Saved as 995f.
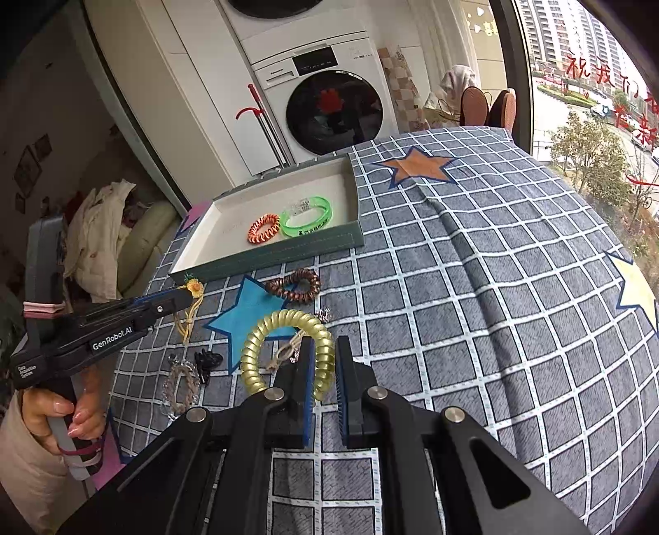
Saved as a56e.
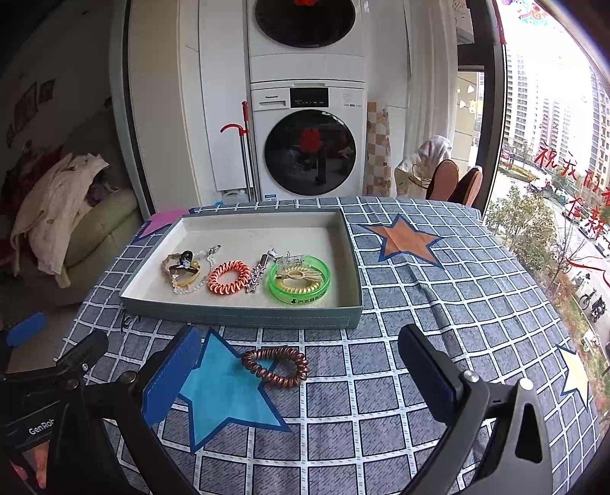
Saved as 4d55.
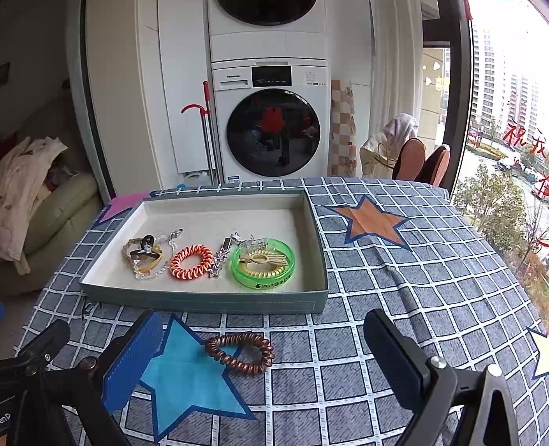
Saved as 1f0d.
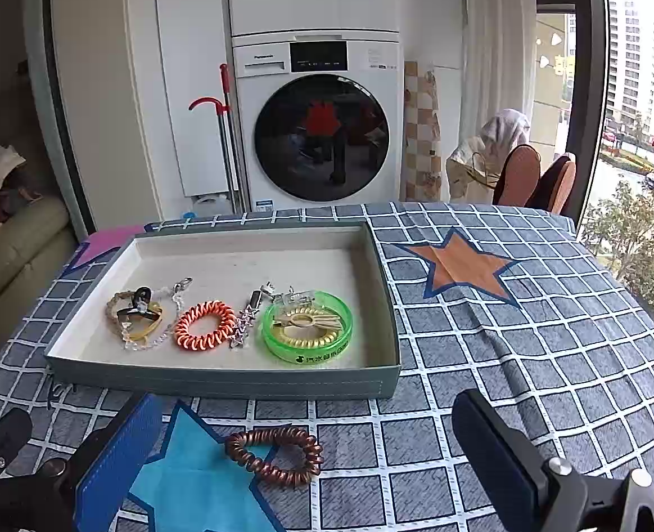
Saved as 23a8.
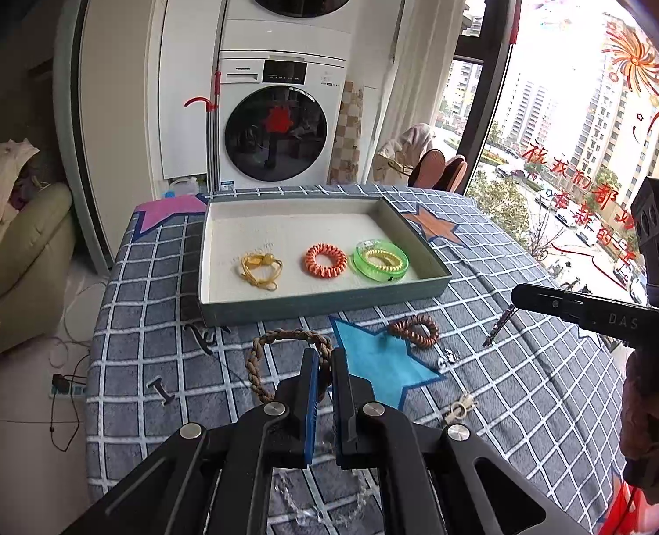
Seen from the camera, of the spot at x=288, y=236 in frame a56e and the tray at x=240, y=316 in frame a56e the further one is the spot at x=288, y=236 in frame a56e.
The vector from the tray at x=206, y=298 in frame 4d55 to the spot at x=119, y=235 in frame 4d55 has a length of 21 cm.
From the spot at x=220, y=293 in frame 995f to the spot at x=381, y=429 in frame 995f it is 30 cm.
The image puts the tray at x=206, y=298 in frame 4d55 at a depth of 21 cm.
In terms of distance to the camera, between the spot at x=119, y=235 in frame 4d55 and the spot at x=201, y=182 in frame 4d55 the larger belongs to the spot at x=201, y=182 in frame 4d55.
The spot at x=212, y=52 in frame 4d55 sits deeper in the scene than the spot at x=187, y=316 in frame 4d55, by 71 cm.
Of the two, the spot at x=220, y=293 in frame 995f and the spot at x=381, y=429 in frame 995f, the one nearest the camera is the spot at x=381, y=429 in frame 995f.
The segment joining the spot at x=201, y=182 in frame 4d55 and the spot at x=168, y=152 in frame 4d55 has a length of 26 cm.
